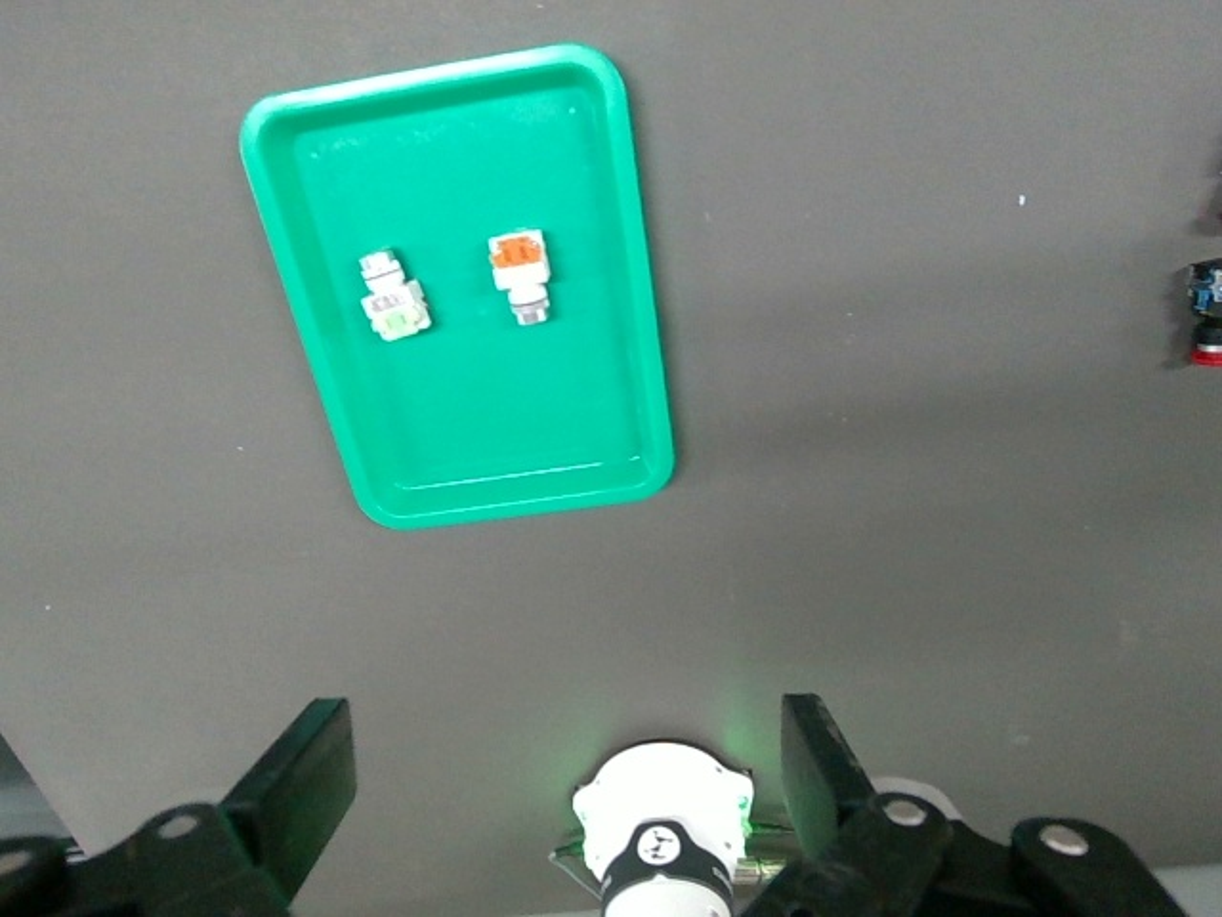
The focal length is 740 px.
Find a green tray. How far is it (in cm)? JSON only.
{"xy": [485, 415], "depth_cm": 61.0}
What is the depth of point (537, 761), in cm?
77.6
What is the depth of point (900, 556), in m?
0.657
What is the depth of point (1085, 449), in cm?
60.8
